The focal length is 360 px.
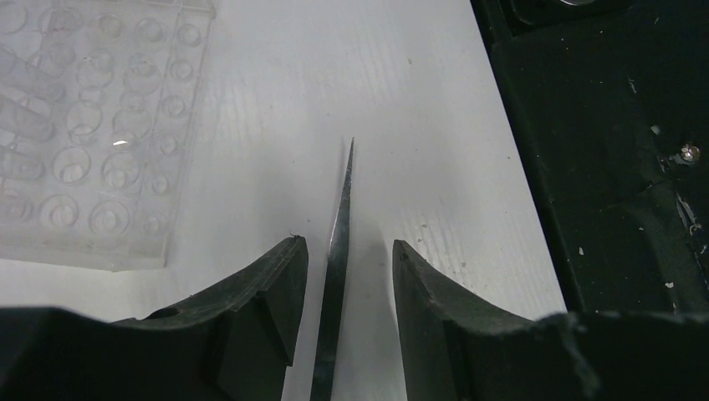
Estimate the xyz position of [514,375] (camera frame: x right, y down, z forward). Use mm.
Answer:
(15, 17, 36)

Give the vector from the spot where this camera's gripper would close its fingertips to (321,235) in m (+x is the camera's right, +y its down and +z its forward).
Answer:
(-0.013, -0.002, 0.019)

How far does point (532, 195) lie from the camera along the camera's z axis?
7.06 inches

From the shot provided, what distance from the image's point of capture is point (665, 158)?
0.18 m

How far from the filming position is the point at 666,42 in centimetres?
19.2

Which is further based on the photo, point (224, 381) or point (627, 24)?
point (627, 24)

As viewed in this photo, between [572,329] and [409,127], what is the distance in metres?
0.15

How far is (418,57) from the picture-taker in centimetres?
18.5

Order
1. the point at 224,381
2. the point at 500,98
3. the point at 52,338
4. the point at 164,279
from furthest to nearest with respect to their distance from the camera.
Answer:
the point at 500,98
the point at 164,279
the point at 224,381
the point at 52,338

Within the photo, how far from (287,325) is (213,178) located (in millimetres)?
90

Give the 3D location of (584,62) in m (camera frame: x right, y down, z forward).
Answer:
(0.118, -0.075, 0.188)

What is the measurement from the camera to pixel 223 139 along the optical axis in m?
0.17

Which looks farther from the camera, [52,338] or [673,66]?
[673,66]

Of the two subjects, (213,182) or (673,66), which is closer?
(213,182)

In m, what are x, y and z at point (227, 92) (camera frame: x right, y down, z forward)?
(-0.064, -0.055, 0.177)

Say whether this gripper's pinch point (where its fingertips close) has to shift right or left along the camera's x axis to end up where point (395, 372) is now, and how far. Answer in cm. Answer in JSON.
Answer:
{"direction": "right", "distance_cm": 2.1}

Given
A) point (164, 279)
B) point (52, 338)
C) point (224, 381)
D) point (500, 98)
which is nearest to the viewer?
point (52, 338)

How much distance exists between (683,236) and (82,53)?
308 mm

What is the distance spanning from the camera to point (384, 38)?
0.19 m

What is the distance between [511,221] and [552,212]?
0.02 m

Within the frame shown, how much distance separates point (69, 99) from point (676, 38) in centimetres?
31.2

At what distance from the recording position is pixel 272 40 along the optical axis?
0.18 m

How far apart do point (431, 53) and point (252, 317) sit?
160 mm

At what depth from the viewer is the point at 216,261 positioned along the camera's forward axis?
6.45 inches

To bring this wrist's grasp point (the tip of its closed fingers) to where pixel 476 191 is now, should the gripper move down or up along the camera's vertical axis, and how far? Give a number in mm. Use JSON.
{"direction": "up", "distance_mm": 23}

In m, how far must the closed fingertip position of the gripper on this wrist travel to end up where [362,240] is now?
0.02

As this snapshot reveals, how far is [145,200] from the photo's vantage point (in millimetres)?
166
